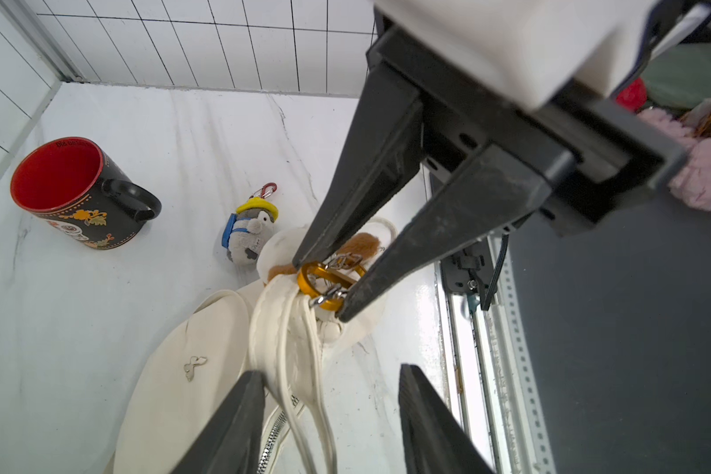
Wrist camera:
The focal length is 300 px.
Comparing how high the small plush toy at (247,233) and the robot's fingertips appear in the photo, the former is higher.
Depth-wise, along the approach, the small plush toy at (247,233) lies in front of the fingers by 26.4 centimeters.
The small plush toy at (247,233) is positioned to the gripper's left.
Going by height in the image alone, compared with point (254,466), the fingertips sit higher.
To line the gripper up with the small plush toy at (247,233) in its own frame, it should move 9.2 centimeters left and 10.6 centimeters down.
